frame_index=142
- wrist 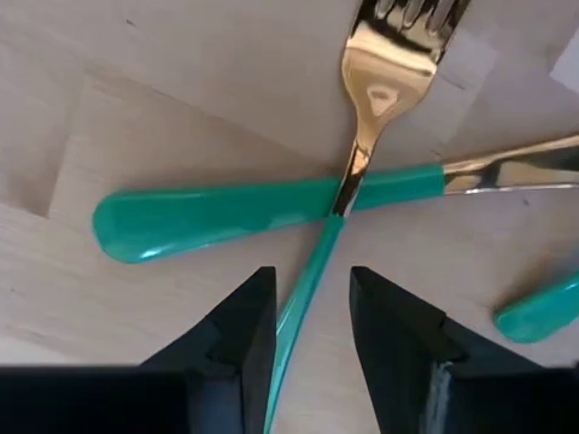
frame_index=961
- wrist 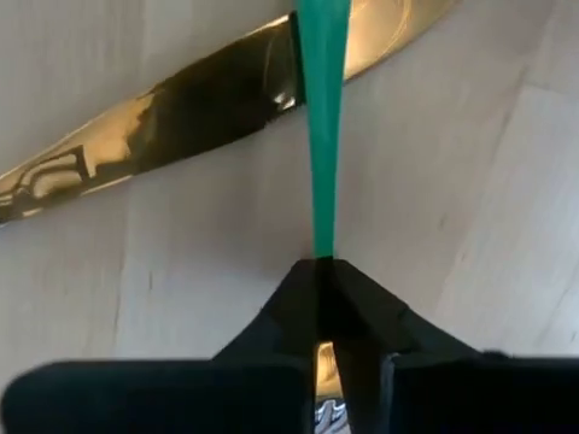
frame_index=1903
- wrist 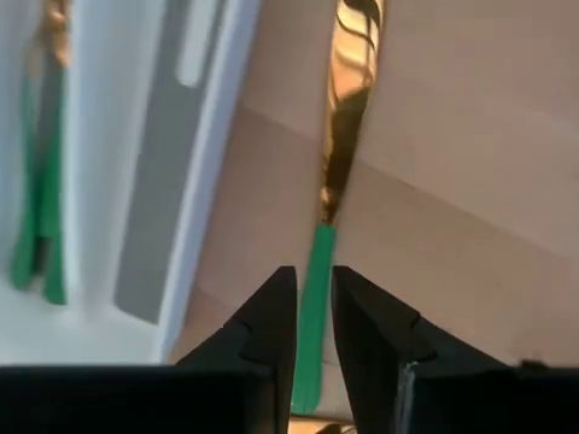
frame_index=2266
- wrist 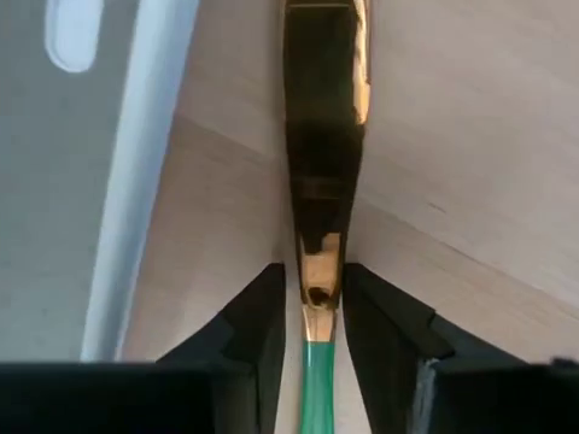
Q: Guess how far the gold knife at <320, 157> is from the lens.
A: Looks like 0.089 m.
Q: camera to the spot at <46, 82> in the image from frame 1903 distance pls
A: The depth is 0.188 m.
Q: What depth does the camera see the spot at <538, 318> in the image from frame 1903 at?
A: I'd say 0.172 m.
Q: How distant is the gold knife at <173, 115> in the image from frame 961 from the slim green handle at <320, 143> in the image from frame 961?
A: Just about 0.035 m.
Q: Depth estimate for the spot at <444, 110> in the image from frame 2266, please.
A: The spot at <444, 110> in the image from frame 2266 sits about 0.094 m away.
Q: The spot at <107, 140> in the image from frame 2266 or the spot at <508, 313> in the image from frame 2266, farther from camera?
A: The spot at <508, 313> in the image from frame 2266.
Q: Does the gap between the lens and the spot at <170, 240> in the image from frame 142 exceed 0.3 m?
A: No
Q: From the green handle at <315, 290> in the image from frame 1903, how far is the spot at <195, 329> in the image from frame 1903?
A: It comes to 0.071 m.
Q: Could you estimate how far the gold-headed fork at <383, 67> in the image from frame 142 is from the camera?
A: Maybe 0.108 m.
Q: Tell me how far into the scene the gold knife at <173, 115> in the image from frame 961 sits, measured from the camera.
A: Depth: 0.083 m.
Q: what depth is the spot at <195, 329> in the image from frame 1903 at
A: Maybe 0.210 m.
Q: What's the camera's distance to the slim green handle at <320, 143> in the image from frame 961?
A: Maybe 0.095 m.
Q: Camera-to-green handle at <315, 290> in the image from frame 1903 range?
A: Maybe 0.189 m.
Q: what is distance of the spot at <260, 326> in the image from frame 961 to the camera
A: Depth: 0.067 m.
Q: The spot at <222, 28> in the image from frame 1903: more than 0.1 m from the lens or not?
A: Yes
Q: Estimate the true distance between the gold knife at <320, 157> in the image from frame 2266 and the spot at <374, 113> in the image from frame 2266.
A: The distance is about 0.018 m.
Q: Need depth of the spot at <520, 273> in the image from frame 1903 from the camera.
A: Roughly 0.169 m.
